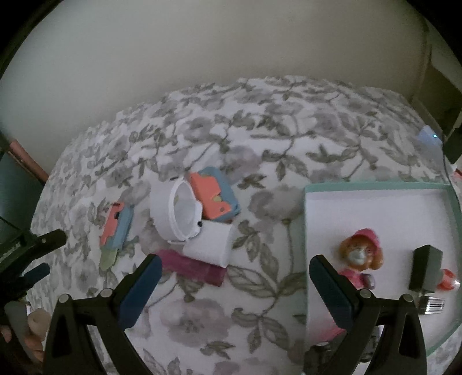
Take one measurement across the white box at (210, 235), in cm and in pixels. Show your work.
Actual size ≈ 4.1 cm
Edges: (203, 261), (215, 221)
Size in the image = √((215 − 203)² + (261 − 221)²) = 42 px
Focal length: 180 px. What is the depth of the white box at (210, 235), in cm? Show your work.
Distance from the camera = focal length × actual size ÷ size in the image = 180 × 4.1 ÷ 42 = 17.6 cm
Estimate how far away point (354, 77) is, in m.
0.312
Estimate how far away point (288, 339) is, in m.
0.131
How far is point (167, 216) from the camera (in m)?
0.140
